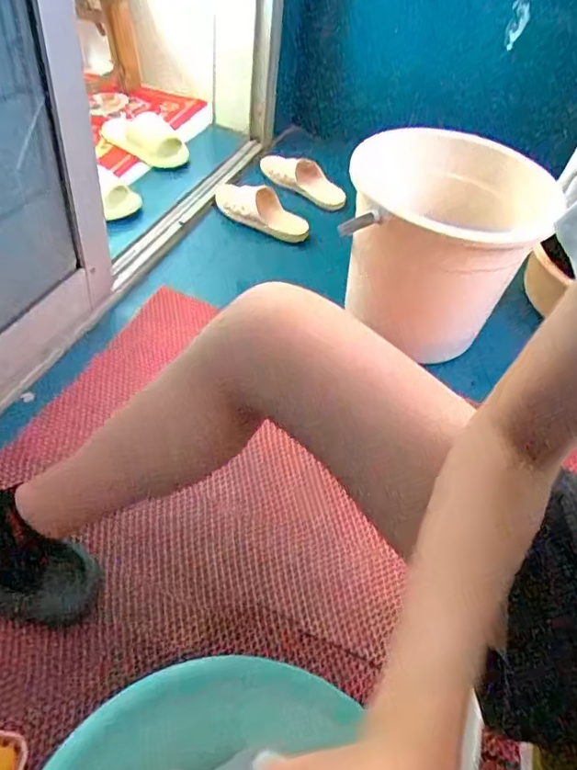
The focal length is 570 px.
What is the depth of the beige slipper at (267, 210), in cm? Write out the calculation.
Opposite edges: (215, 189), (309, 228)
True size across the view: about 20.9 cm
Apparent size = sqrt((309 - 215)^2 + (228 - 189)^2) = 102 px
Distance from the camera = focal length * true size / apparent size = 570 * 20.9 / 102 = 116.8 cm
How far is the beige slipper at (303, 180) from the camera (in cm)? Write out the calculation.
Opposite edges: (261, 159), (346, 203)
True size across the view: about 21.2 cm
Apparent size = sqrt((346 - 261)^2 + (203 - 159)^2) = 96 px
Distance from the camera = focal length * true size / apparent size = 570 * 21.2 / 96 = 125.9 cm
